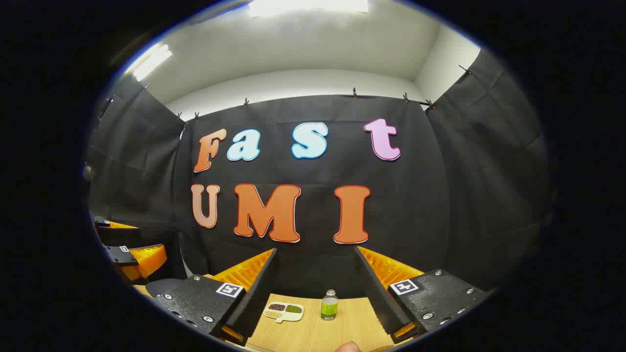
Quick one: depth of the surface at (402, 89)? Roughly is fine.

It's about 144 cm away.

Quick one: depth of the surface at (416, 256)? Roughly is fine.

It's about 55 cm away.

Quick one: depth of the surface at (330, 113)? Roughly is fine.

It's about 80 cm away.

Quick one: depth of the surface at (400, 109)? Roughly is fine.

It's about 80 cm away.

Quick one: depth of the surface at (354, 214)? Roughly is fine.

It's about 65 cm away.

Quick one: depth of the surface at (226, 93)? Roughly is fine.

It's about 140 cm away.

